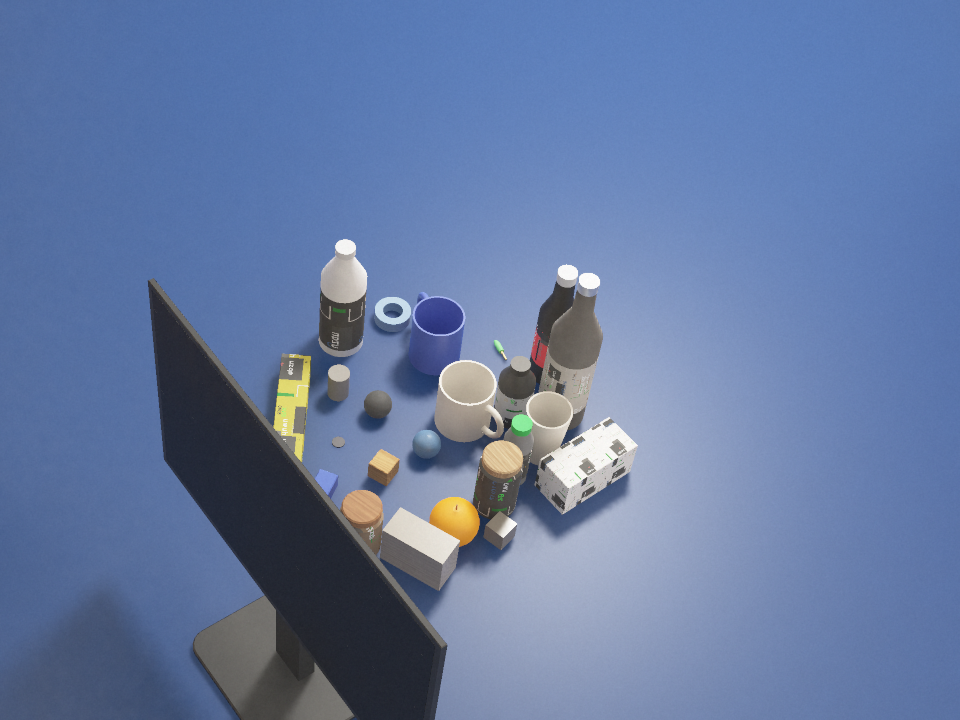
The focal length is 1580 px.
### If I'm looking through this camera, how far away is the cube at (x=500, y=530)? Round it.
2.3 m

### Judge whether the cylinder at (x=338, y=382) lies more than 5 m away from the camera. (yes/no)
no

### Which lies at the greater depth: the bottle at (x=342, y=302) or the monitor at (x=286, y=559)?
the bottle

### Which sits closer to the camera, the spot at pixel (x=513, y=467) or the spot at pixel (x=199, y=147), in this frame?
the spot at pixel (x=513, y=467)

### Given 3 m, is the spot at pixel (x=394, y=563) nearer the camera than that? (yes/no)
yes

